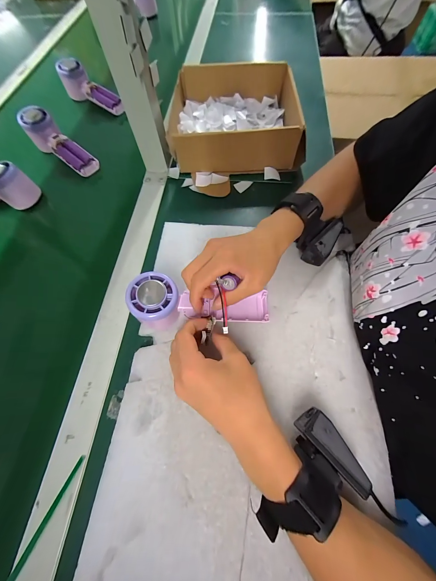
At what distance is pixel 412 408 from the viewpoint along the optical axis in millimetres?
198

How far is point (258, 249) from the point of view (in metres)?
0.258

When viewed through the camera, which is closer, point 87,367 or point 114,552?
point 114,552

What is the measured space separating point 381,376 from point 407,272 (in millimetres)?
105

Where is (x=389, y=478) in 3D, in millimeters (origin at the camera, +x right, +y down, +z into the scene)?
(166, 182, 220)

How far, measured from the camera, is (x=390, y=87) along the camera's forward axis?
62.3 cm

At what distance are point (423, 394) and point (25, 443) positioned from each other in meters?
0.618

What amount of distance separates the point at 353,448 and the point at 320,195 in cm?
30.5

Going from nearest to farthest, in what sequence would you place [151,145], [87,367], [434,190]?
[434,190], [87,367], [151,145]

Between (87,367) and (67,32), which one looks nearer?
(87,367)

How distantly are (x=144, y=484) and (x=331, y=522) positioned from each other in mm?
167

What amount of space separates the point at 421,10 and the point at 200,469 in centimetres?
194.5

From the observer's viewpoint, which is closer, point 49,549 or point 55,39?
point 49,549

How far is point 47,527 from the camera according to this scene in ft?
0.733

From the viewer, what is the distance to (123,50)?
0.845 feet

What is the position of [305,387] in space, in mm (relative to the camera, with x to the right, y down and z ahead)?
(98, 108, 254)

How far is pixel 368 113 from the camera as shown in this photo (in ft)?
2.060

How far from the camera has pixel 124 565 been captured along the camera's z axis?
19.9 cm

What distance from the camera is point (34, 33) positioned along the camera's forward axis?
759mm

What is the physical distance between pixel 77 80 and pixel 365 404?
784mm

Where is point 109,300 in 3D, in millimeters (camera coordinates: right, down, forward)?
(-152, 14, 319)

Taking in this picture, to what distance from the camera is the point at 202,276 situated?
0.795 feet

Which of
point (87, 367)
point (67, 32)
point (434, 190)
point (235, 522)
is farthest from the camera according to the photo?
point (67, 32)
